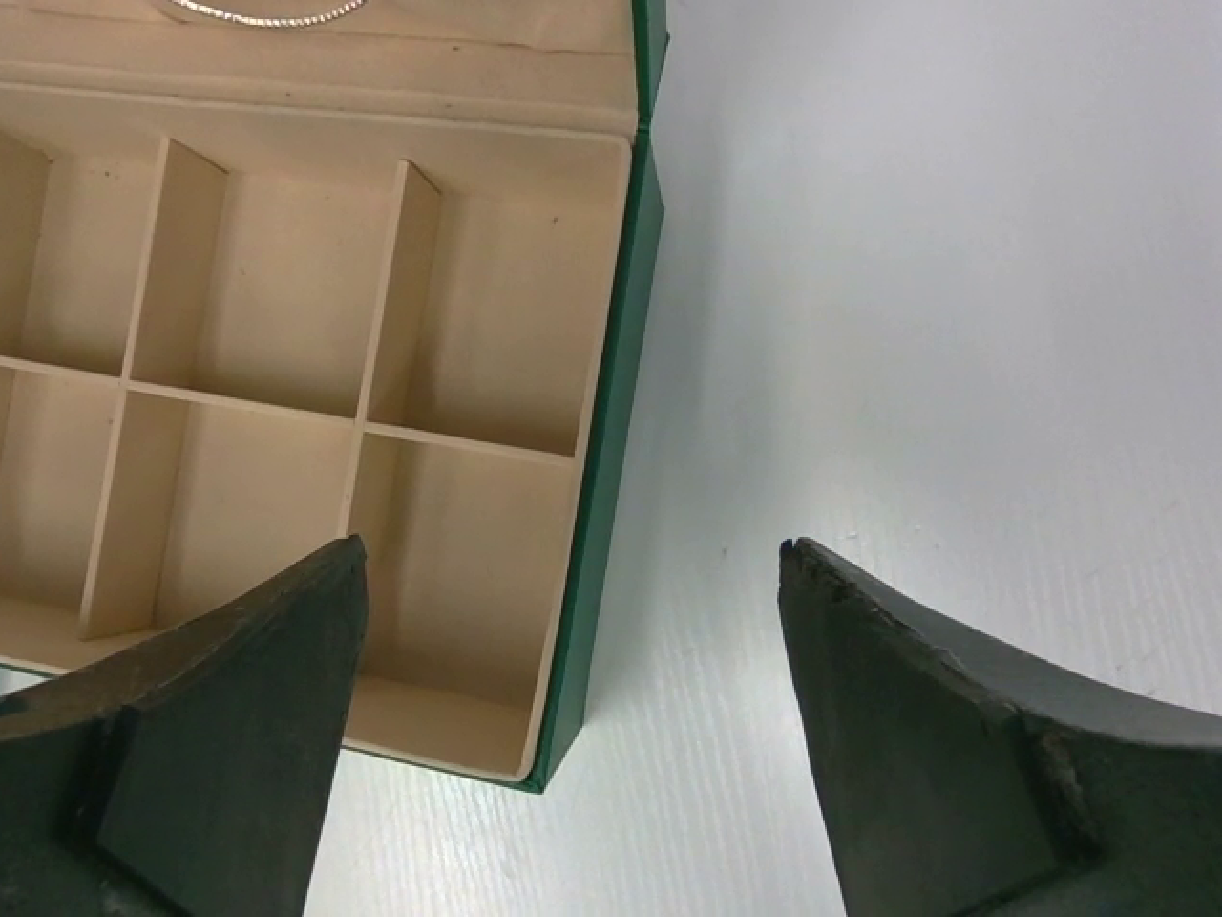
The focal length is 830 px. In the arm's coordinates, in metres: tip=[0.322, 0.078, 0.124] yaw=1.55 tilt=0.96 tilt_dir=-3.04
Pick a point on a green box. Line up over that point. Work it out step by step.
Green box: at (608, 440)
Spot straight below the gripper: (635, 537)
Error right in the picture ≈ -0.003 m
Error up in the picture ≈ 0.027 m
Picture right, in the arm's axes = (cos(yaw), sin(yaw)) = (cos(1.55), sin(1.55)) = (0.021, 1.000)
Picture up, in the arm's axes = (-sin(yaw), cos(yaw)) = (-1.000, 0.021)
Move = error right * picture right + error up * picture up = -0.003 * (0.021, 1.000) + 0.027 * (-1.000, 0.021) = (-0.027, -0.002) m
Target = tip + move = (0.322, 0.078) + (-0.027, -0.002) = (0.295, 0.076) m
Distance to move = sqrt((-0.027)^2 + (-0.002)^2) = 0.027 m
Lined up before the move (within 0.02 m)? 0.027 >= 0.02, so no
